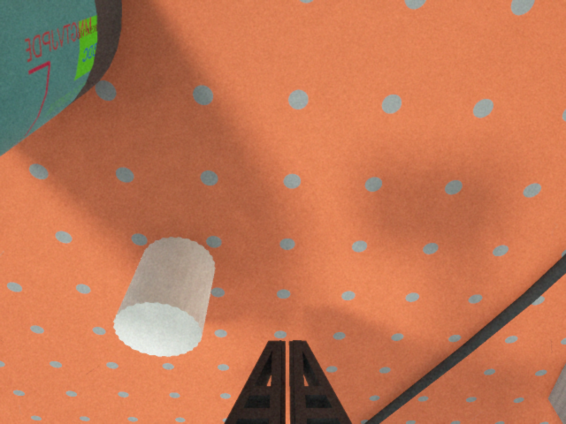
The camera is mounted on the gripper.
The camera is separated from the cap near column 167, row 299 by 105 mm.
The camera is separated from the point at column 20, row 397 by 185 mm.
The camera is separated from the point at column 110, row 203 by 118 mm.
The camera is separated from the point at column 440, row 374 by 170 mm.
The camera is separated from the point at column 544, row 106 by 101 mm.
